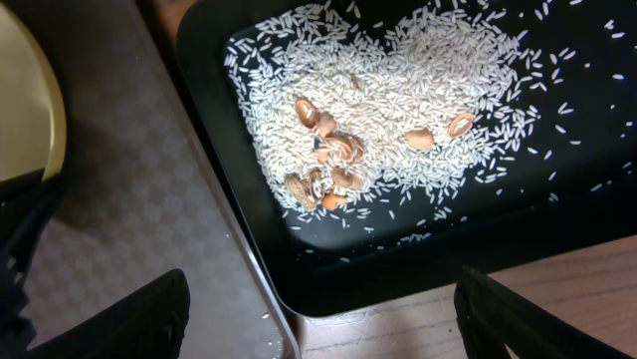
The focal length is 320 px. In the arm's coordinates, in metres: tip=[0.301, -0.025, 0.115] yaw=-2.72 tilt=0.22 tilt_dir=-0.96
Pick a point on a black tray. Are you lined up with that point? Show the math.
Black tray: pixel (523, 228)
Where the gripper would land: (324, 193)
Error right in the picture ~ 0.128 m
Error up in the picture ~ -0.019 m
Picture right, in the arm's axes = (cos(yaw), sin(yaw)) = (cos(-2.72), sin(-2.72)) = (-0.912, -0.409)
Picture up, in the arm's axes = (-sin(yaw), cos(yaw)) = (0.409, -0.912)
Move = error right * picture right + error up * picture up = 0.128 * (-0.912, -0.409) + (-0.019) * (0.409, -0.912) = (-0.125, -0.035) m
Goal = tip + move = (0.301, -0.025) + (-0.125, -0.035) = (0.176, -0.060) m
Length of the move = sqrt((-0.125)**2 + (-0.035)**2) = 0.130 m
Lined up (within 0.02 m)? 0.130 >= 0.02, so no
